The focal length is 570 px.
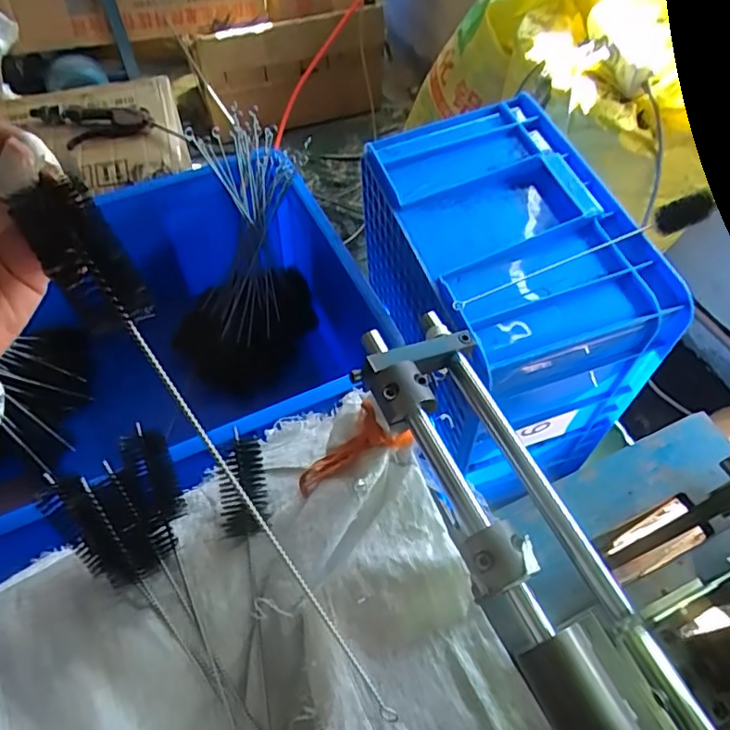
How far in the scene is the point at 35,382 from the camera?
0.809 meters

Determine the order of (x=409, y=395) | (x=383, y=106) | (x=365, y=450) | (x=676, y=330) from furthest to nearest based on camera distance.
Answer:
(x=383, y=106) → (x=676, y=330) → (x=365, y=450) → (x=409, y=395)

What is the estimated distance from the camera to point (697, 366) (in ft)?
4.248

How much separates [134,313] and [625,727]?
12.81 inches

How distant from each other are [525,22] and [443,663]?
1074 millimetres

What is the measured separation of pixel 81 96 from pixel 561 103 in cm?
78.3

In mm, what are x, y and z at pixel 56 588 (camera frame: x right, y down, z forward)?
(-223, 162, 411)

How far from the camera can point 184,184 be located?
81.2 centimetres

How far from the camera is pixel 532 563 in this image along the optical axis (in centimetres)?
33.3

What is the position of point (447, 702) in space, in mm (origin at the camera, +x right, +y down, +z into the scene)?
(57, 233, 392)

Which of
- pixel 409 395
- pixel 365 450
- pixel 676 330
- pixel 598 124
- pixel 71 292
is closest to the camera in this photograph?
pixel 71 292

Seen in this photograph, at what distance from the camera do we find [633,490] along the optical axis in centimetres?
48.1

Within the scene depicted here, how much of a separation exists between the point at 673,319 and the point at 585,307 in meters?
0.101

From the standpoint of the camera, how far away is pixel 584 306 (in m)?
0.622

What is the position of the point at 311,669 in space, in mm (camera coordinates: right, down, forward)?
(-36, 204, 381)

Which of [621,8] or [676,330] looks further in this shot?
[621,8]

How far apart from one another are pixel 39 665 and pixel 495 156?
72.7 cm

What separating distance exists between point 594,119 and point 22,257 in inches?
33.58

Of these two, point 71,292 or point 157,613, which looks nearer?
point 71,292

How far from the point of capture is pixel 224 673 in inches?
16.08

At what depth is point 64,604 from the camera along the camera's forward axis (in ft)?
1.320

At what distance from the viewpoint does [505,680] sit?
0.395 meters
